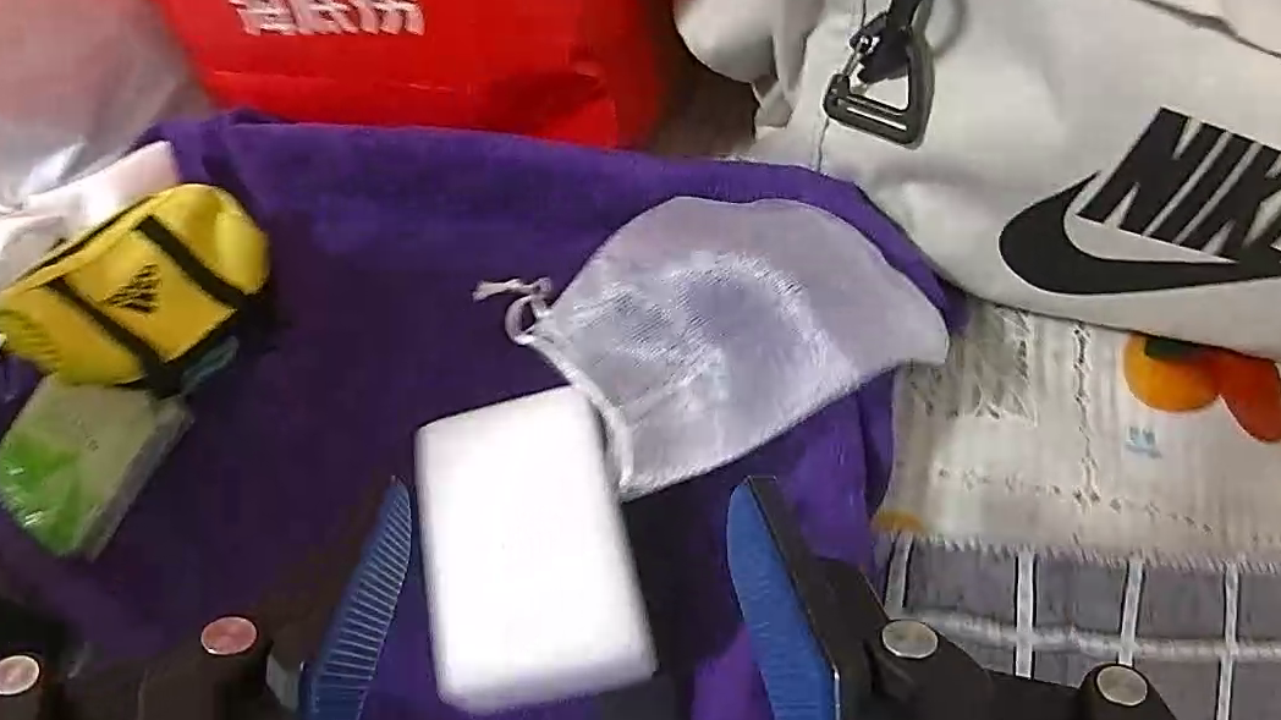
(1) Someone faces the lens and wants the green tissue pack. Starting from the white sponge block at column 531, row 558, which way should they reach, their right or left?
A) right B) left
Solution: A
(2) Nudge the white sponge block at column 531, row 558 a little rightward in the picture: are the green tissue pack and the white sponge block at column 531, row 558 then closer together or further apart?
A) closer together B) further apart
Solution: B
